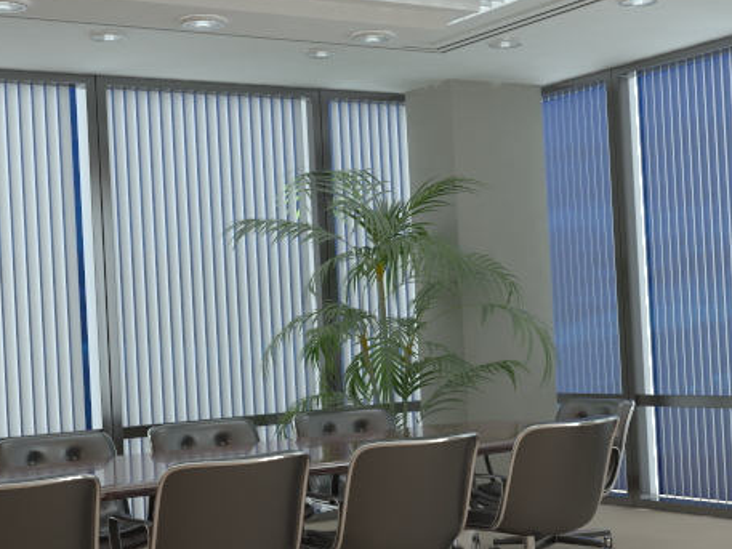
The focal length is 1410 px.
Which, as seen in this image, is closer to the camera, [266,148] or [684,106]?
[684,106]

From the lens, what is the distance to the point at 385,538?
19.8 feet

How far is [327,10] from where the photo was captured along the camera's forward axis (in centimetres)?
701

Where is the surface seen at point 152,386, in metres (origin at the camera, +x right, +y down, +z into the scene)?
(-1.38, 0.74, 9.45)

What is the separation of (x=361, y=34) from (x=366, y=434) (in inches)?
84.9

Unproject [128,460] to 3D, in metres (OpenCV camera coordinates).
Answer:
(-1.15, 0.91, 7.03)

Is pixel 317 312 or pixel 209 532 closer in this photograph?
pixel 209 532

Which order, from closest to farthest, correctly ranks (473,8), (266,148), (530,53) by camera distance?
(473,8)
(530,53)
(266,148)

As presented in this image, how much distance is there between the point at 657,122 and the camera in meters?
9.50

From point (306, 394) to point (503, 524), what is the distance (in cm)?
371

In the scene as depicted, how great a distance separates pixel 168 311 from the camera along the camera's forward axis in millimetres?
9566

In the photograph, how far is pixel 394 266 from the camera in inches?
394

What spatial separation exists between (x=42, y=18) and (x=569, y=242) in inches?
171

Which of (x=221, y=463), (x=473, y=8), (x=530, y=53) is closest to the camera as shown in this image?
(x=221, y=463)

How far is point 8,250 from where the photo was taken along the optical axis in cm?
906

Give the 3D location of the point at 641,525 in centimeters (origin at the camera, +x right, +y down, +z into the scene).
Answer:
(173, 158, 872)

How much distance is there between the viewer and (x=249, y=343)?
9840 mm

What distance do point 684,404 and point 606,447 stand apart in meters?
2.63

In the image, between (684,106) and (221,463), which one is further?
(684,106)

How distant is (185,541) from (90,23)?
3.30 meters

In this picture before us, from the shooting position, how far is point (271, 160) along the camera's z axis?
10010mm

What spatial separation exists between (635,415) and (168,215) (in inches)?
135

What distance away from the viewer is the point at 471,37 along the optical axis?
8.44m
